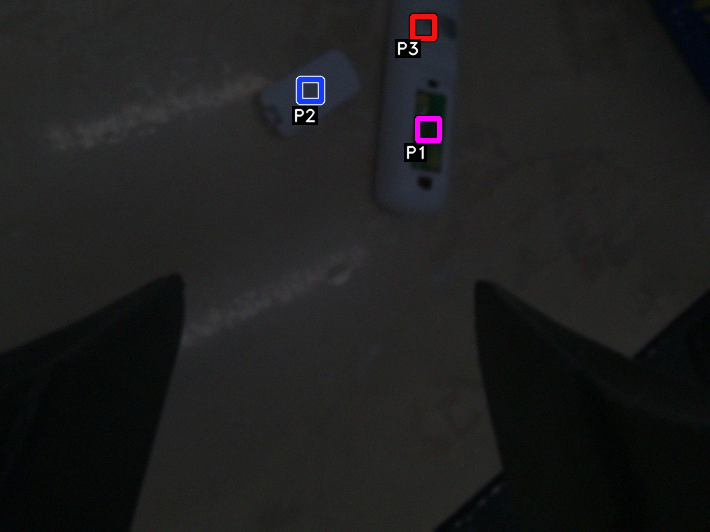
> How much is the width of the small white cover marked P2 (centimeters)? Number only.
2.8
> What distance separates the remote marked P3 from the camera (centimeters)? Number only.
30.9
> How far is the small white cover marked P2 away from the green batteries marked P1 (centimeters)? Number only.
6.9
